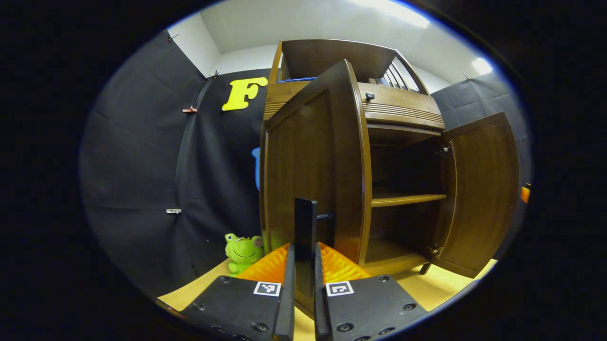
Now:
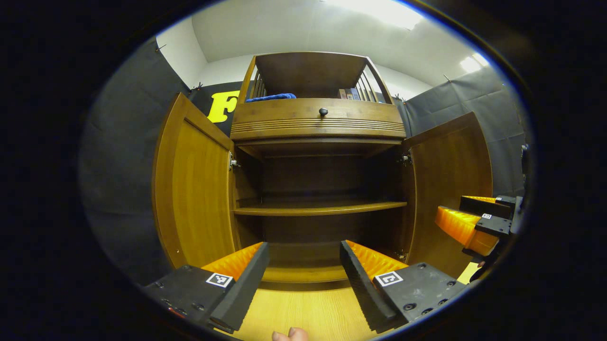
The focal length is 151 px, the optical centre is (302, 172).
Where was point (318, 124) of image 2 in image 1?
[365, 109]
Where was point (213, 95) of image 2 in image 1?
[232, 83]
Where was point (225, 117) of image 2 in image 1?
[245, 104]
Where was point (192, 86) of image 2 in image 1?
[207, 74]
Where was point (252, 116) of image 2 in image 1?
[289, 96]
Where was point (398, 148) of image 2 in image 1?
[437, 140]
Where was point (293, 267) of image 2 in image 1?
hidden
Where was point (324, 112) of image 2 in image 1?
[370, 96]
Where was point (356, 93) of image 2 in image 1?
[386, 83]
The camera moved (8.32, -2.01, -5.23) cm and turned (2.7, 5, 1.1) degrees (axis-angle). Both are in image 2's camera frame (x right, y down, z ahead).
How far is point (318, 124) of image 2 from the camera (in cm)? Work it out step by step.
Match in image 1: (365, 109)
Lens distortion: too large to triangulate
Estimated depth ≈ 42.2 cm
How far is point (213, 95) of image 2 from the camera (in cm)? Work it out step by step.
Match in image 1: (232, 83)
Lens distortion: too large to triangulate
Estimated depth ≈ 87.8 cm
